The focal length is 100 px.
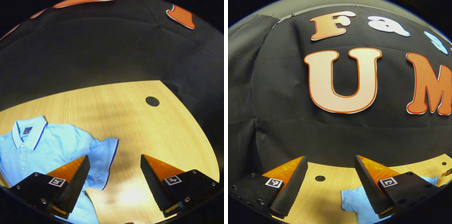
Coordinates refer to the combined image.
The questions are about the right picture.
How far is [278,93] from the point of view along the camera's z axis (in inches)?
17.42

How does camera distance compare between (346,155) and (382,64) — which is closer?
(382,64)

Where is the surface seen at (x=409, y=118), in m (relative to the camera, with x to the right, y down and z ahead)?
(0.310, 0.031, 0.363)

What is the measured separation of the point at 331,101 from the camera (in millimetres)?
431

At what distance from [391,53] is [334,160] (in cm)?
67.0

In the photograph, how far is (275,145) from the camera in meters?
0.45

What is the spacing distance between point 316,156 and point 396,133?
0.45m

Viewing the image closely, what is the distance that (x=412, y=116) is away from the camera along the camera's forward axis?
0.36 meters

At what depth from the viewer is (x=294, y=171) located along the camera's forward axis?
0.09m

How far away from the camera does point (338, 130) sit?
45.4 centimetres

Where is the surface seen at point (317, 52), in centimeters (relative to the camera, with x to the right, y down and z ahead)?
(-10.2, -33.4, 40.2)

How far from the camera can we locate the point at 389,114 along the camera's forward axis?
1.271ft

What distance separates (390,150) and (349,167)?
0.26 m

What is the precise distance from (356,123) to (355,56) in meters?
0.33

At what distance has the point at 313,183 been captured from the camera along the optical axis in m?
0.36

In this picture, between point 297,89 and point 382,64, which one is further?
point 297,89

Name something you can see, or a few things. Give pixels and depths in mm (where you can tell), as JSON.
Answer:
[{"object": "shirt", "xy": [354, 199]}, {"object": "table", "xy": [324, 189], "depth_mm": 324}, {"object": "tabletop", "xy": [320, 178], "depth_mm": 407}, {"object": "black cloth wall", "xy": [287, 124], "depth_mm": 470}]
